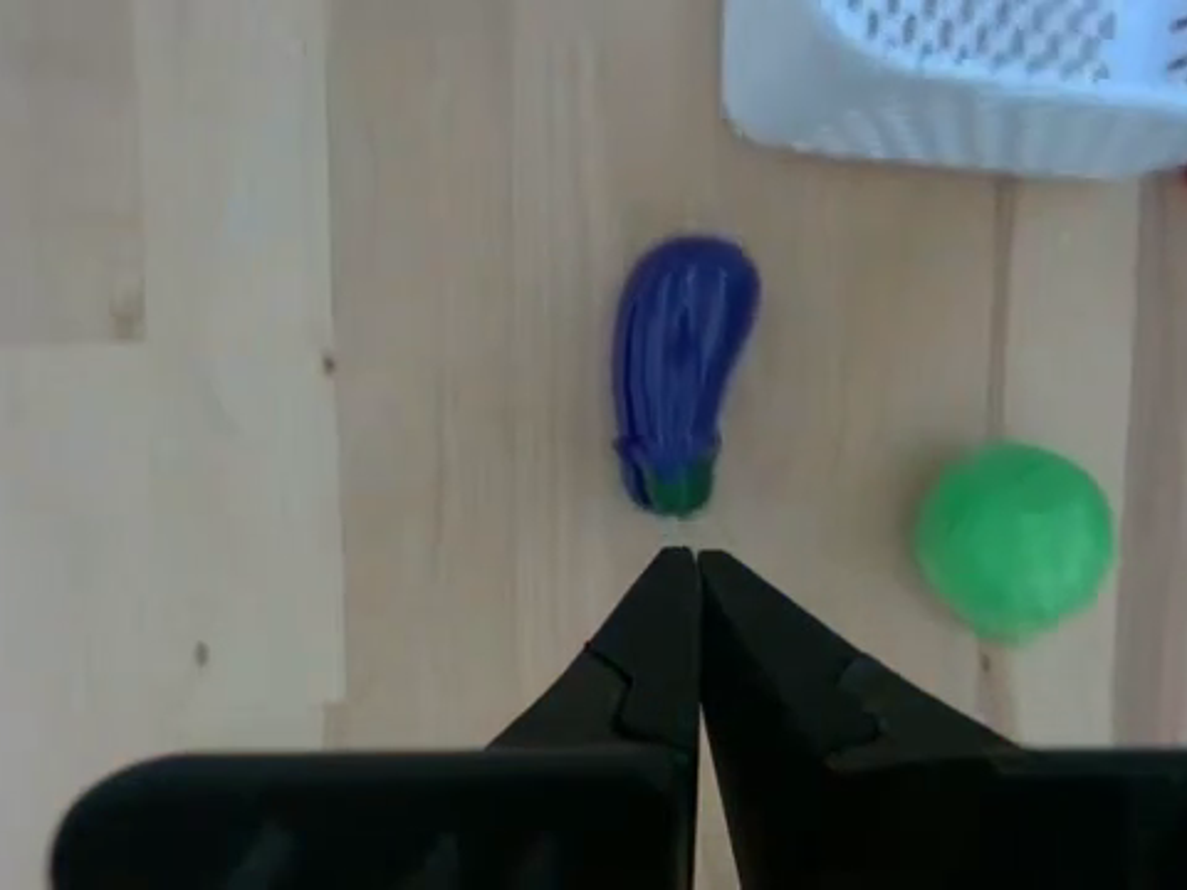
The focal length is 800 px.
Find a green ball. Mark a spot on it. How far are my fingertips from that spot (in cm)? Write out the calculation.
Where the fingertips would meet: at (704, 594), depth ≈ 11.0 cm
Green ball: at (1015, 515), depth ≈ 20.8 cm
Ahead = object depth − fingertip depth = 20.8 − 11.0 = 9.8 cm
Right of the fingertips ≈ 9.0 cm
Down from the fingertips ≈ -0.3 cm
Straight-line distance = √(ahead² + right² + down²) = √(9.8² + 9.0² + (-0.3)²) = 13.3 cm
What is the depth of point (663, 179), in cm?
21.8
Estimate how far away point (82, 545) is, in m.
0.205
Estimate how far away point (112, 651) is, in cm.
20.8
